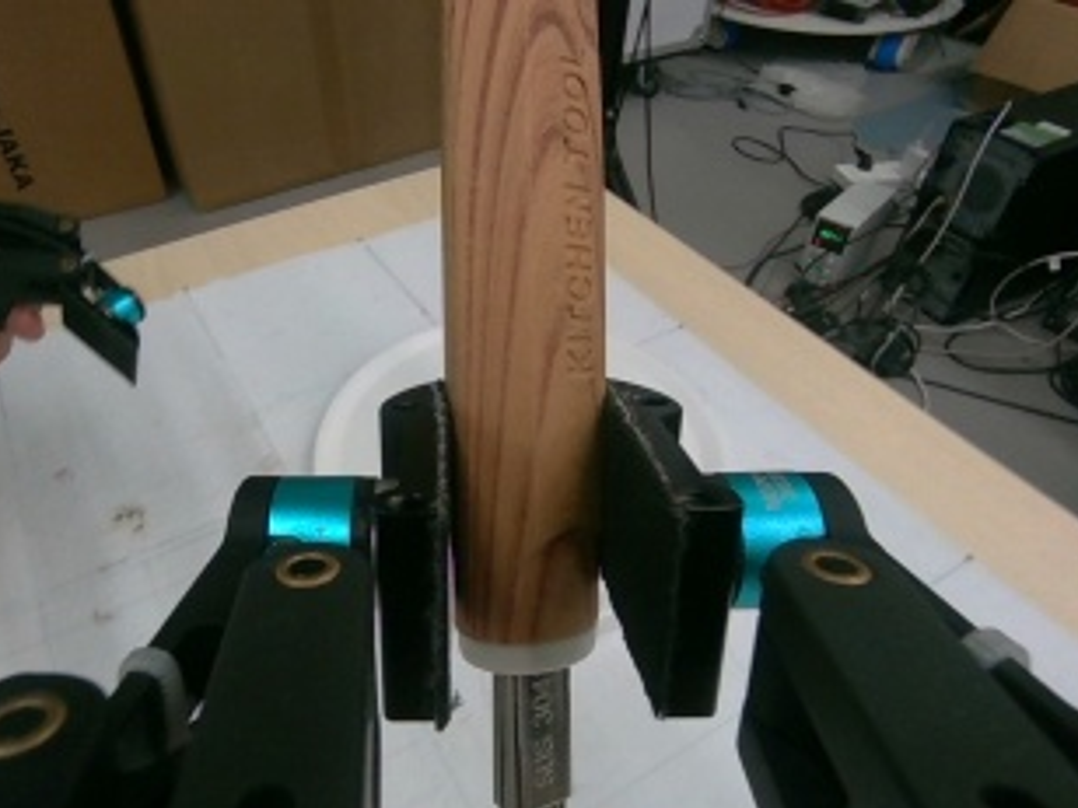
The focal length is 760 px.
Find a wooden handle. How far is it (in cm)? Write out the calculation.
Pixel: (523, 127)
Edge pixels: (446, 335), (603, 335)
Span in the image = 603 - 446 = 157 px
True span ~ 2.0 cm
Distance from the camera = focal length * true span / span in the image = 760 * 2.0 / 157 = 9.7 cm
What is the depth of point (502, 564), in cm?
9.7
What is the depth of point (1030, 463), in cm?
125.9
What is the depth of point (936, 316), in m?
1.495
